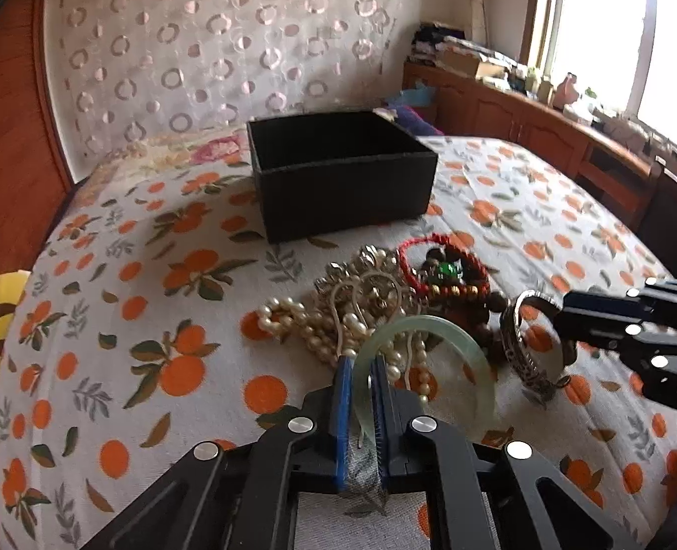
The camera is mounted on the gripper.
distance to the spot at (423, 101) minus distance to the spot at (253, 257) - 1.47 m.
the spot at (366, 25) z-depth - 1.56 m.
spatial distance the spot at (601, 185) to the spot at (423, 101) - 1.21 m.
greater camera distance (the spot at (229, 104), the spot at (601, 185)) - The spot at (229, 104).
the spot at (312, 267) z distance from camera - 0.20 m.
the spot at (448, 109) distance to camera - 1.63 m.
